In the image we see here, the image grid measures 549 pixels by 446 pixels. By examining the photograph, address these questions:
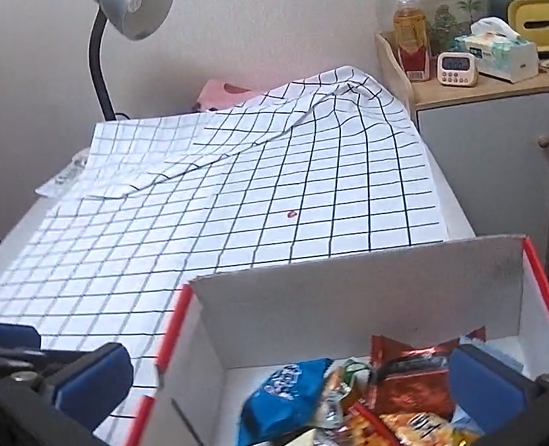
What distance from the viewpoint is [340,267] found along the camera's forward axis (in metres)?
0.38

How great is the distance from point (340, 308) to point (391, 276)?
0.05 metres

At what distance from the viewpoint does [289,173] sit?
78.5cm

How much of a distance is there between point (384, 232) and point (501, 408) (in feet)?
1.64

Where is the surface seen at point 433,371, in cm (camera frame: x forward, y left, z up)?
(33.5, -11.5, -10.8)

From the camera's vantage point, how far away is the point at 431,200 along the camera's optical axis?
61.8 centimetres

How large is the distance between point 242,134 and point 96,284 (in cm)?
44.6

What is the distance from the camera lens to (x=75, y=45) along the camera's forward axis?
1143 mm

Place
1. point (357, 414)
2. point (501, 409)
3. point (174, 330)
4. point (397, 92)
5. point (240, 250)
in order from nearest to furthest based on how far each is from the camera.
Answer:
point (501, 409)
point (357, 414)
point (174, 330)
point (240, 250)
point (397, 92)

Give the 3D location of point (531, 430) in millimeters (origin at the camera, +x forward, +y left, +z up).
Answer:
(67, -41, -34)

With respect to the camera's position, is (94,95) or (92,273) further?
(94,95)

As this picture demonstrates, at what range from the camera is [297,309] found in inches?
16.02

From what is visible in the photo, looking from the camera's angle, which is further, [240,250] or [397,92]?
[397,92]

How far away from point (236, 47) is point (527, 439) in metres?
1.18

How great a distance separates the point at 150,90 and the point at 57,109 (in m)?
0.28

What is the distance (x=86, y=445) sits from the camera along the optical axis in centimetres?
6.5

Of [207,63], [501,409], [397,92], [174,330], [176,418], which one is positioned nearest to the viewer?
[501,409]

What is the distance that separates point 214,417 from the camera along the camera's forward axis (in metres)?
0.40

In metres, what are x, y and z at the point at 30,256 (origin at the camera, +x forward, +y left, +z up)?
(0.767, 0.416, -0.055)

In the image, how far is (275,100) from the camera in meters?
1.05

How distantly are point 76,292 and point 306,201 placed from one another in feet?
1.14

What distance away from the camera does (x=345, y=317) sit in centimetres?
40.5

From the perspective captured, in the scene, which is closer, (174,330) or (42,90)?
(174,330)
